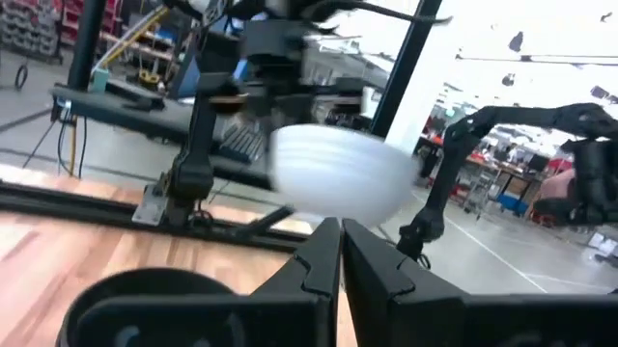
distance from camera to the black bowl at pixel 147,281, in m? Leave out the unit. 0.305
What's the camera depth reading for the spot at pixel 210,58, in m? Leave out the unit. 0.556
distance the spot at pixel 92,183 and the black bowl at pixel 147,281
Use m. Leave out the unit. 0.544
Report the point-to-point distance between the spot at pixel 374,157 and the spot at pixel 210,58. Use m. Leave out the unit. 0.423
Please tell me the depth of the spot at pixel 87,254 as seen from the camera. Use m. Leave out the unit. 0.515
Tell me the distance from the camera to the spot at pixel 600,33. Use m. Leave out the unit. 3.802
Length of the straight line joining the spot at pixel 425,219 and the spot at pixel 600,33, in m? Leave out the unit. 4.771
